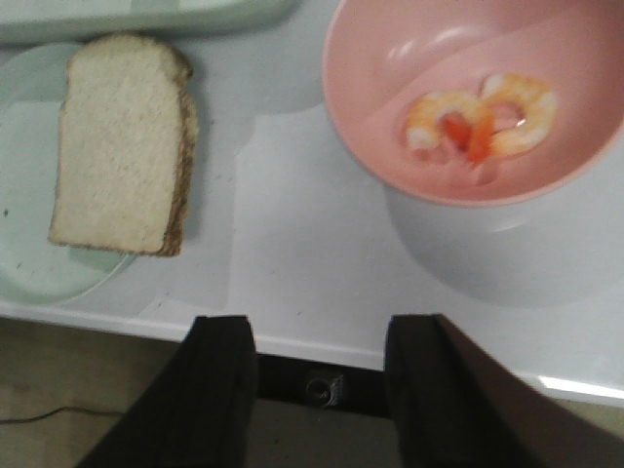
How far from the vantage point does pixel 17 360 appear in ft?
3.672

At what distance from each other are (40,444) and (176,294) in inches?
40.33

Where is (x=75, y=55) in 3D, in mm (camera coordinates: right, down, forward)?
(-154, -110, 319)

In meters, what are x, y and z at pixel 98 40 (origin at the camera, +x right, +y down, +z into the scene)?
(-0.135, -0.117, 0.312)

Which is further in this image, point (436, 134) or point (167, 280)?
point (167, 280)

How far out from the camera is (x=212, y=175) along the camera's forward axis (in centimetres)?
31.3

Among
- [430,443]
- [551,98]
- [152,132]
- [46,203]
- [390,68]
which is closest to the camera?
[430,443]

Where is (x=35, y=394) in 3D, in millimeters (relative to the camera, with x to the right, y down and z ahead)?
(-618, 388, 1094)

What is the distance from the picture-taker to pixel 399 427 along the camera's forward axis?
0.097 m

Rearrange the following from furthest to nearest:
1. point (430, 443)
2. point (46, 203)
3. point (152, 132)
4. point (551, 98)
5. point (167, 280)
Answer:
point (46, 203)
point (167, 280)
point (152, 132)
point (551, 98)
point (430, 443)

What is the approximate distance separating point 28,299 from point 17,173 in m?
0.098

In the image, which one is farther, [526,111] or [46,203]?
[46,203]

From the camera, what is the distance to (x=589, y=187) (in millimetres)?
244

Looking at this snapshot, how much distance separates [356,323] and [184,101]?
0.163 meters

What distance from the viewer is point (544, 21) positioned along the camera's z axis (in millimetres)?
238

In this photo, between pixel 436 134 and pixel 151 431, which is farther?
pixel 436 134

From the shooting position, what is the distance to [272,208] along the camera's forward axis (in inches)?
11.66

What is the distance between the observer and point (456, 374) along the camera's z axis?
0.291 ft

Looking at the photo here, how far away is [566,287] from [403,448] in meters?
0.186

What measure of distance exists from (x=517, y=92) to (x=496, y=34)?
3.5cm

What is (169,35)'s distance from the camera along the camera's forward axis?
0.310 meters

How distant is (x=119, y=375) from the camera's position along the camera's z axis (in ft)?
3.391

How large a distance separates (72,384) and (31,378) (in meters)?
0.115
